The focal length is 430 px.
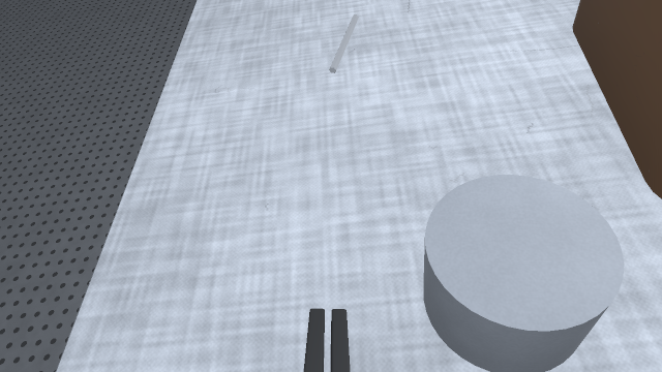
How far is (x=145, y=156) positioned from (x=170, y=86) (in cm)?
5.5

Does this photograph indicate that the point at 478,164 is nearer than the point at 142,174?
Yes

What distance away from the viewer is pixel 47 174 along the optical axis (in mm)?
1385

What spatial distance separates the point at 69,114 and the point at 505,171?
1792 mm

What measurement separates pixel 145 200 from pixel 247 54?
0.361ft

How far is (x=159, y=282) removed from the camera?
152 millimetres

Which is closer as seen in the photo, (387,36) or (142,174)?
(142,174)

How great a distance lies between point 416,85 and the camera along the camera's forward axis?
205 mm

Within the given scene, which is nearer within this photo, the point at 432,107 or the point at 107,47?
the point at 432,107

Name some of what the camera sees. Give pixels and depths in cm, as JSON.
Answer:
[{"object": "cylinder", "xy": [517, 272], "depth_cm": 10.3}]

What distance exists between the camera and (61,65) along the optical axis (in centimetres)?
186.2

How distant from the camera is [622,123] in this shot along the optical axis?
0.166m

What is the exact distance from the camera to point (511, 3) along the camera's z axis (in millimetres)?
241

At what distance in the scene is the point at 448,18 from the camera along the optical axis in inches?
9.47

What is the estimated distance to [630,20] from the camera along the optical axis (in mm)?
159

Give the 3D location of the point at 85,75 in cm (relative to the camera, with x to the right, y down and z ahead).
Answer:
(-101.5, -45.5, 177.1)

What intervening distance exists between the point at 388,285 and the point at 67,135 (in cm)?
167.7

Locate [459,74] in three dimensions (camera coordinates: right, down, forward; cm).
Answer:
(6.2, -5.3, 20.5)
